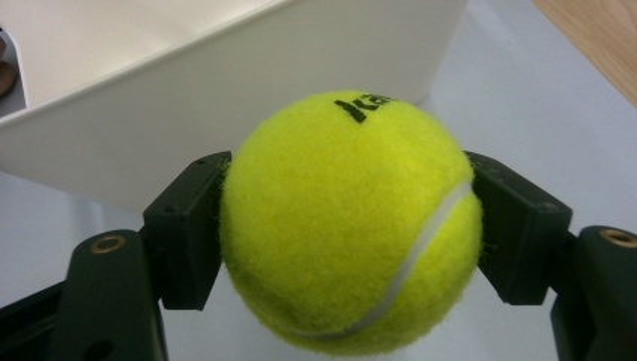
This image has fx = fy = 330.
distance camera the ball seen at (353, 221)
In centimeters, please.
6.7 centimeters
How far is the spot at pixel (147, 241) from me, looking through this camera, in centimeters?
7.3 centimeters
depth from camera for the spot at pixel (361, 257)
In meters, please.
0.066 meters
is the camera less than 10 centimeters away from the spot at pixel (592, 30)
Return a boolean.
False
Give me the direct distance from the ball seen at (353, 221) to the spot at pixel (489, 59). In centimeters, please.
26.0 centimeters
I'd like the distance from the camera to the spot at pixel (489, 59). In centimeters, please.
26.5 centimeters
